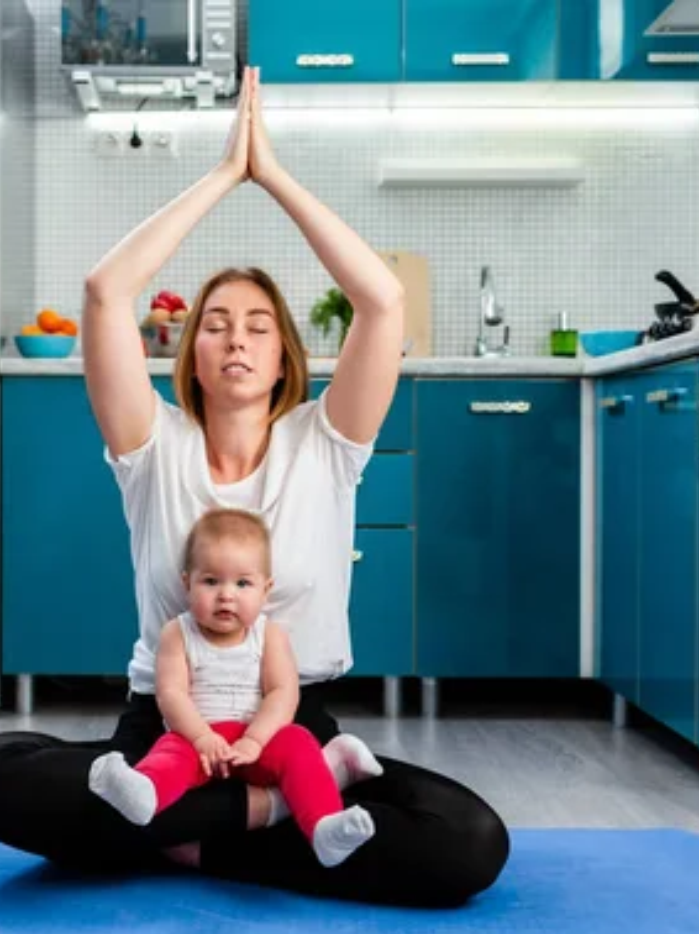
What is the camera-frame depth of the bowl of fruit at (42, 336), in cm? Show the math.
Edge pixels: (14, 338), (76, 338)
True size parallel to the image plane ≈ 16.2 cm
Size in the image = 76 - 14 = 62 px
Focal length ≈ 1520 px
Distance from the camera = focal length * true size / size in the image = 1520 * 16.2 / 62 = 397.2 cm
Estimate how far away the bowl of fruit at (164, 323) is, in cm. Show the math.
Edge pixels: (172, 291), (153, 357)
True size parallel to the image plane ≈ 18.4 cm
Size in the image = sqrt((172 - 153)^2 + (357 - 291)^2) = 69 px
Distance from the camera = focal length * true size / size in the image = 1520 * 18.4 / 69 = 405.3 cm
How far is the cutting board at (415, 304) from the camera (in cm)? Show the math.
Edge pixels: (403, 250), (427, 357)
True size parallel to the image plane ≈ 31.2 cm
Size in the image = sqrt((427 - 403)^2 + (357 - 250)^2) = 110 px
Distance from the camera = focal length * true size / size in the image = 1520 * 31.2 / 110 = 431.1 cm
